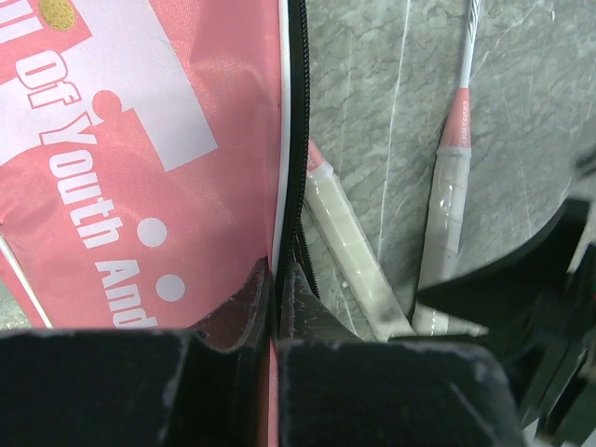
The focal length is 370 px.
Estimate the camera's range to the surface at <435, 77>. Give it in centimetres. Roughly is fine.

27 centimetres

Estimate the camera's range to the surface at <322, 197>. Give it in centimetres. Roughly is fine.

25 centimetres

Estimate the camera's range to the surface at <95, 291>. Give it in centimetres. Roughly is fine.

17 centimetres

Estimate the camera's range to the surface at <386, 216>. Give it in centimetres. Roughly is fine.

27 centimetres

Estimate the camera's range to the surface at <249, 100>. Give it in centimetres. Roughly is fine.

17 centimetres

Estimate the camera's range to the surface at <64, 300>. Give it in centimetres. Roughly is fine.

17 centimetres

